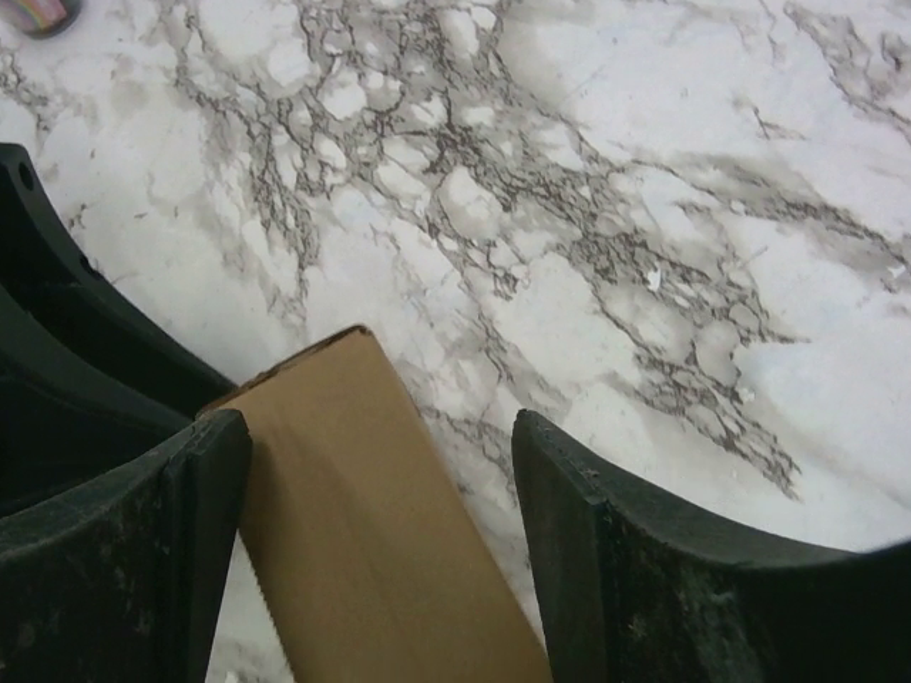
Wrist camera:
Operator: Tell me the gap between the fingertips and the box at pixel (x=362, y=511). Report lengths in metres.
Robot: 0.02 m.
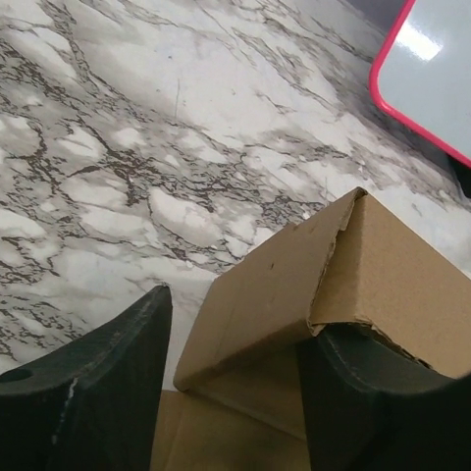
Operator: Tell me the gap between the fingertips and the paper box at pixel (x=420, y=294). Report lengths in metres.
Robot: 0.06 m.
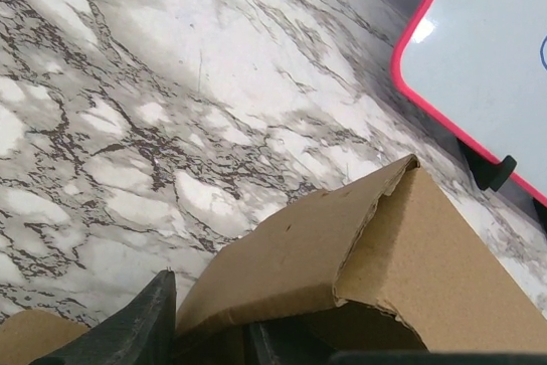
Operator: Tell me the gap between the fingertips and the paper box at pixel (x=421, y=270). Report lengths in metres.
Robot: 0.07 m.
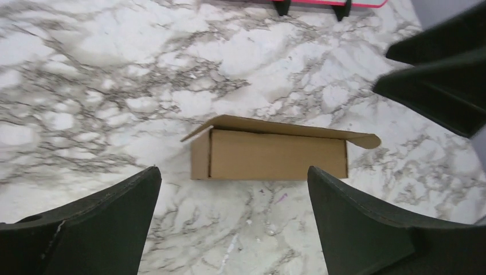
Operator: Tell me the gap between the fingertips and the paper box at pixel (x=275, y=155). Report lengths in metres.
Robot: 0.13 m.
